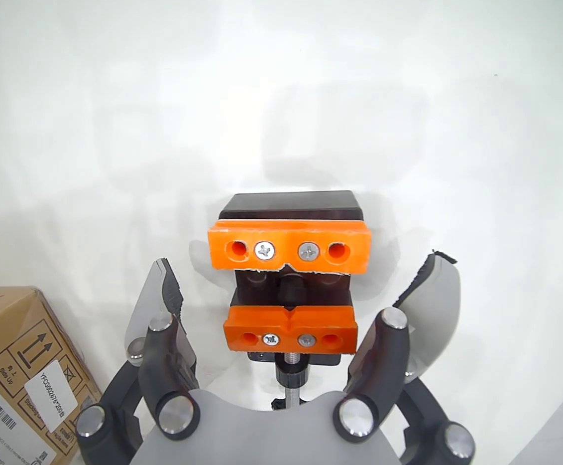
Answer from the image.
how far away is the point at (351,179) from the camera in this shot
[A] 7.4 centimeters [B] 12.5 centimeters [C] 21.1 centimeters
B
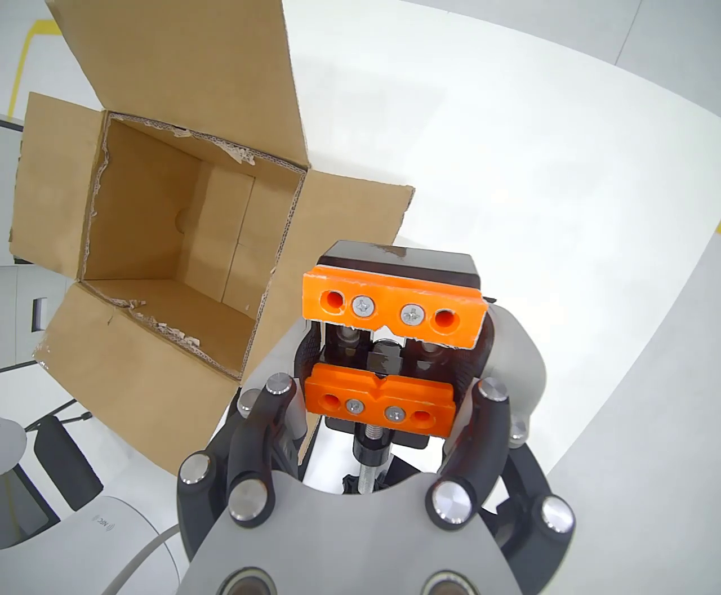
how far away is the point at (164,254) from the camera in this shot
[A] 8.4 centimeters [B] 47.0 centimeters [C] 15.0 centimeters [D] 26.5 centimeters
B
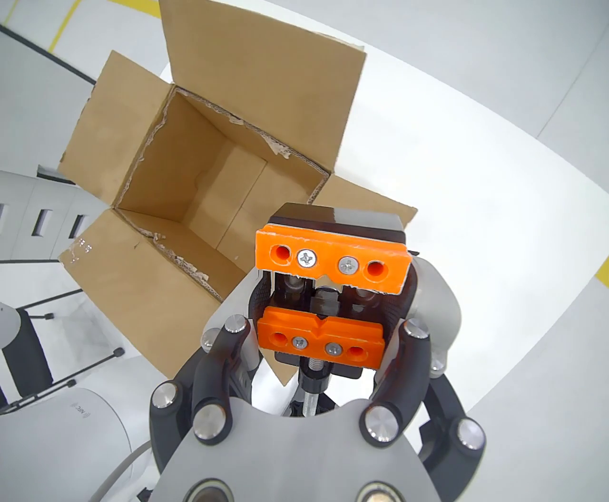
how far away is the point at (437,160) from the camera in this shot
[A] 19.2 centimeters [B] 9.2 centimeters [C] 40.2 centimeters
C
